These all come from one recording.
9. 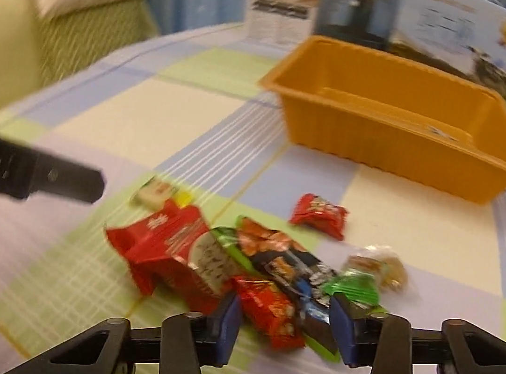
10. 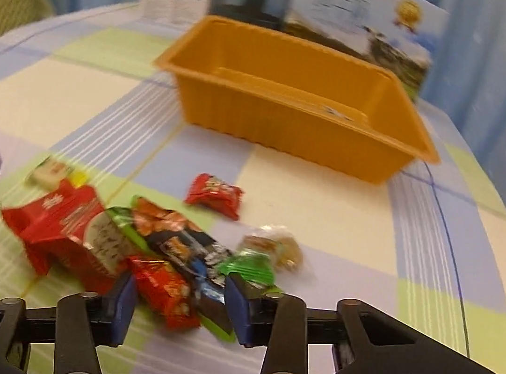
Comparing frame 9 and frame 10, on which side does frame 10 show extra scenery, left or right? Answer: Right
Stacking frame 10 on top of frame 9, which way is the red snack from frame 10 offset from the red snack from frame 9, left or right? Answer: Left
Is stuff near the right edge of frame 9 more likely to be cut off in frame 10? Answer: No
